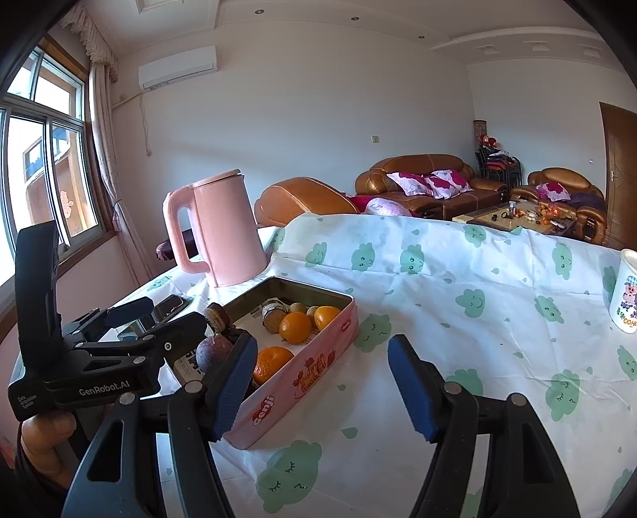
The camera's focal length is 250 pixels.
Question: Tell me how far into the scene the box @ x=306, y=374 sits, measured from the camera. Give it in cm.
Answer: 21.5

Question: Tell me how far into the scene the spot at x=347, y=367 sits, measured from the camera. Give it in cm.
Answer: 23.9

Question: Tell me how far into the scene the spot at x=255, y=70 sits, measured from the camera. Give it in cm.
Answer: 182.0

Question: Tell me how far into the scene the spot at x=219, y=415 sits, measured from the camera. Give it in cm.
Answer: 6.2

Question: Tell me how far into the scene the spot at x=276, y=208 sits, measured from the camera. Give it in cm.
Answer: 159.1

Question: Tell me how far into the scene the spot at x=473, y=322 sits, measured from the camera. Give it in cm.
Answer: 25.3

